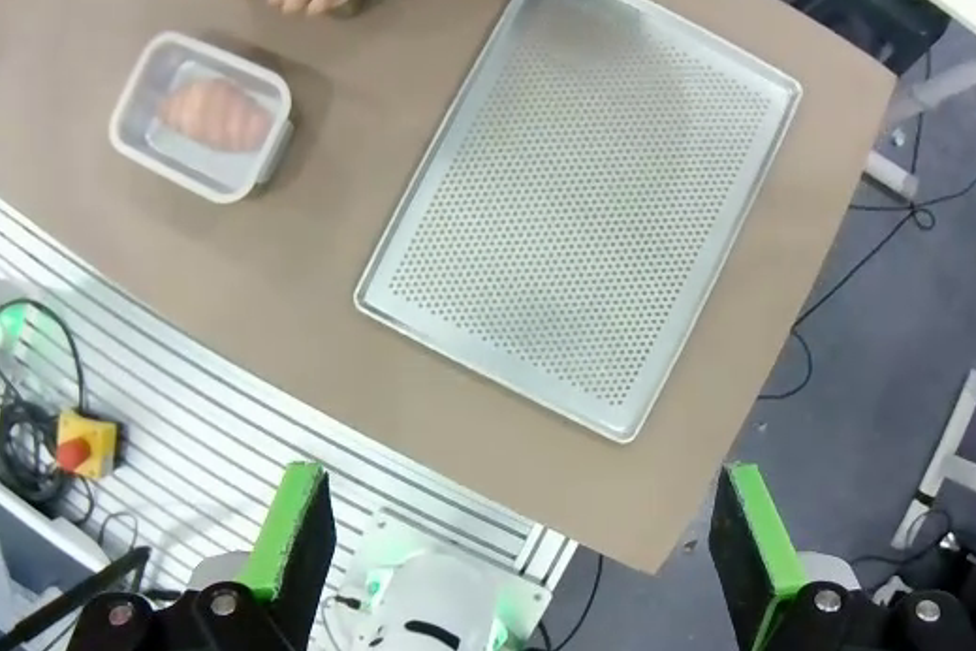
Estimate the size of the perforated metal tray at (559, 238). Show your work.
True span: about 40.9 cm
Edges: (488, 376), (676, 16)
Span in pixels = sqrt((676 - 488)^2 + (376 - 16)^2) = 406 px
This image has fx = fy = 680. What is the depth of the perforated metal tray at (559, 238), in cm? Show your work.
Depth = focal length * true span / span in pixels = 680 * 40.9 / 406 = 68.5 cm
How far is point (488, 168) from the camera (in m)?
0.657
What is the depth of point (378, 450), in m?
0.796
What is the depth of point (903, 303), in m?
1.513
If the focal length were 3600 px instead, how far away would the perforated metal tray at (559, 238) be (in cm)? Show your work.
Depth = focal length * true span / span in pixels = 3600 * 40.9 / 406 = 362.7 cm
